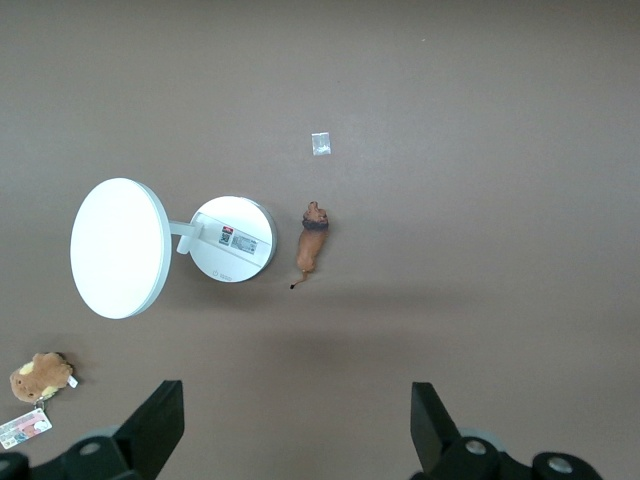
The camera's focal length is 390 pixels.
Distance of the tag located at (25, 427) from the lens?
23.2 inches
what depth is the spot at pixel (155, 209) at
11.9 inches
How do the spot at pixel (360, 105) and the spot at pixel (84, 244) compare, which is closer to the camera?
the spot at pixel (84, 244)
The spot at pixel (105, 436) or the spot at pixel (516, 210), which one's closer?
the spot at pixel (105, 436)
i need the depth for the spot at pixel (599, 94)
19.9 inches
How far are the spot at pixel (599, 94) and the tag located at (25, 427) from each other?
37.5 inches
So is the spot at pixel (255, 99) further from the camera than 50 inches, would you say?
no
